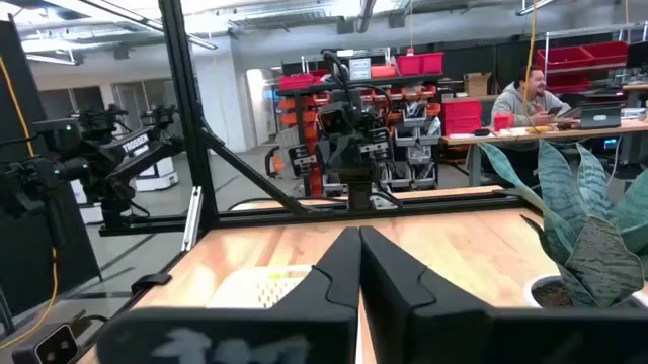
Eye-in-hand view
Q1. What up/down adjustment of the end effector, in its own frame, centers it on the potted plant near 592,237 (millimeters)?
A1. 61 mm down

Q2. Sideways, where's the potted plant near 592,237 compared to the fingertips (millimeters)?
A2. 179 mm to the right

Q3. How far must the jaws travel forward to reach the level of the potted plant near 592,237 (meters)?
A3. approximately 0.106 m

